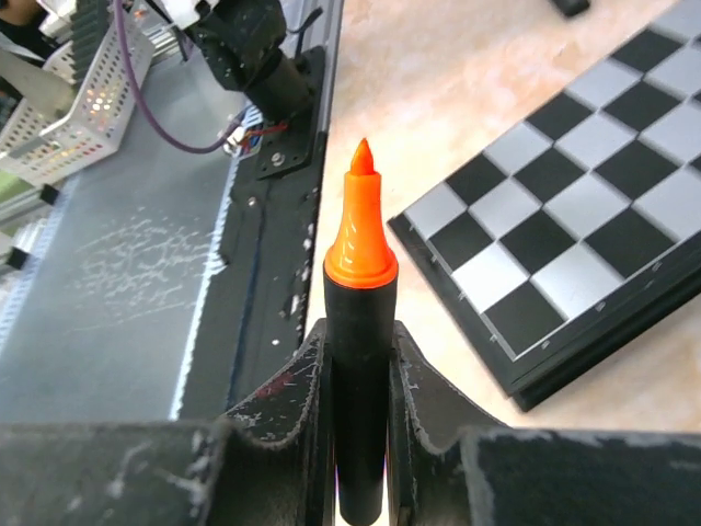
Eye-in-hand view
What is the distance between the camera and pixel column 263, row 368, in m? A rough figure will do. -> 0.39
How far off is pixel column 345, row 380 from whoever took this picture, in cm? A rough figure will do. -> 11
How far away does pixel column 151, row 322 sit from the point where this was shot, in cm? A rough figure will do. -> 49
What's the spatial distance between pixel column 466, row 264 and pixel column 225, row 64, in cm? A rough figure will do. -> 31
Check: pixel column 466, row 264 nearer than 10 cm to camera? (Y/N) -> N
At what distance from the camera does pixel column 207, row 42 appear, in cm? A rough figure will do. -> 44
